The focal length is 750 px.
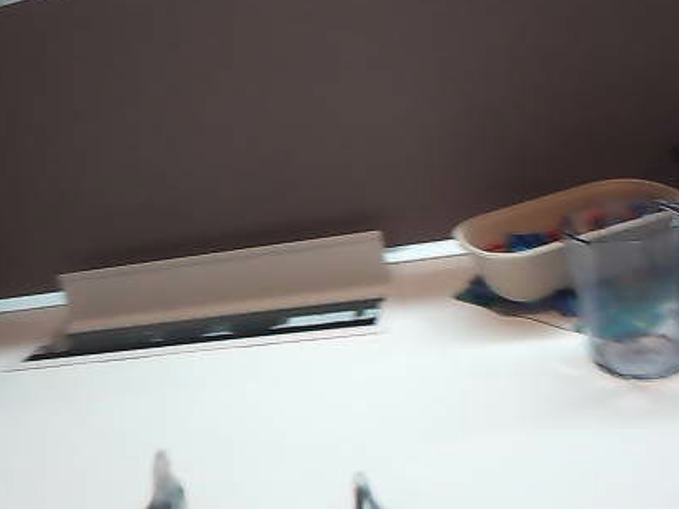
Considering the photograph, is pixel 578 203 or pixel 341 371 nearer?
pixel 341 371

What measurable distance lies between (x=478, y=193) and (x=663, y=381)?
0.923 feet

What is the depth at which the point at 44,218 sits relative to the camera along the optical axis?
86.6 cm

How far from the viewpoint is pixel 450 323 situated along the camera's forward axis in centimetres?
64.7

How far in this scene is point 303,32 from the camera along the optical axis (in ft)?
2.305

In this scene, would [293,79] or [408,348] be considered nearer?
[408,348]

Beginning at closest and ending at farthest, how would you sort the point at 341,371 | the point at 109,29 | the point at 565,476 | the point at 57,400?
the point at 565,476 < the point at 341,371 < the point at 57,400 < the point at 109,29

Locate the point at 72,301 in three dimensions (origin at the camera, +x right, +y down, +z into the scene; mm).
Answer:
(-298, 52, 851)

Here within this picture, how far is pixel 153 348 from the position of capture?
736 mm

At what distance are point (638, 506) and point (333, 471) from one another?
0.181 m

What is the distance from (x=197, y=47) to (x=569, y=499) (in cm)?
52.7

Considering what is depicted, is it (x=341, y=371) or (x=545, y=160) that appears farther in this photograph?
(x=545, y=160)

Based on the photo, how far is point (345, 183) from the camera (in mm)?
763

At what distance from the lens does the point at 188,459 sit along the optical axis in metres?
0.543

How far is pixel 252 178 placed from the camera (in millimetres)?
783

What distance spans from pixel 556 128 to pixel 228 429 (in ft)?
1.285

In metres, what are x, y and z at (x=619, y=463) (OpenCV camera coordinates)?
(0.160, 0.118, 0.443)

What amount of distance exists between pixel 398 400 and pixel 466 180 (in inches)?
10.37

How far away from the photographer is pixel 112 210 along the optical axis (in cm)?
83.9

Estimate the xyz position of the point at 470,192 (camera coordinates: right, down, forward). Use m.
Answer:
(0.128, -0.061, 0.737)

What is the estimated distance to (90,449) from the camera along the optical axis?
0.588 meters

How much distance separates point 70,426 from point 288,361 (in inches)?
7.22

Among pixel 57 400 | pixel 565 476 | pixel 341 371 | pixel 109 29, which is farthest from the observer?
pixel 109 29
